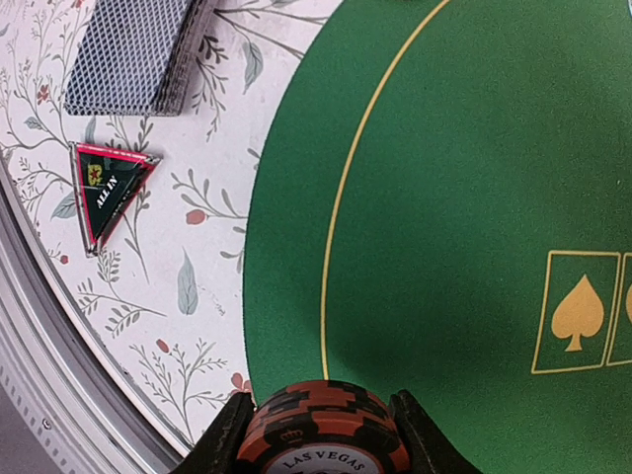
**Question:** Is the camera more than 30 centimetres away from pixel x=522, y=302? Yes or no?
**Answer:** No.

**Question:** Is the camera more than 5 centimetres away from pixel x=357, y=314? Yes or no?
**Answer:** Yes.

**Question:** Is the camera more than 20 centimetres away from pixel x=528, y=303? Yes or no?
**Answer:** No.

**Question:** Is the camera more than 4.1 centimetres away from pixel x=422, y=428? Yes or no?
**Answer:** Yes.

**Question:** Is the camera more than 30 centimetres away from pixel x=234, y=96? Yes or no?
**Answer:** No.

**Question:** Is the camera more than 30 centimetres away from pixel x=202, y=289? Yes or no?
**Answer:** No.

